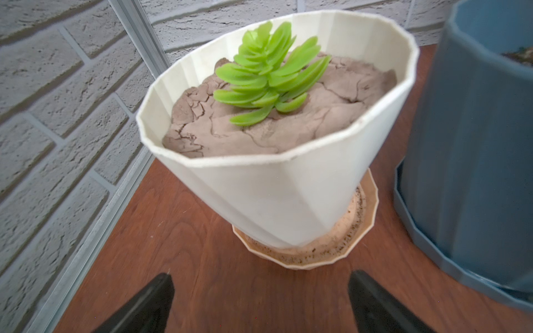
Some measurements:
Which is closer to the gripper's fingertips, the small white pot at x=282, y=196 or the succulent?
the small white pot
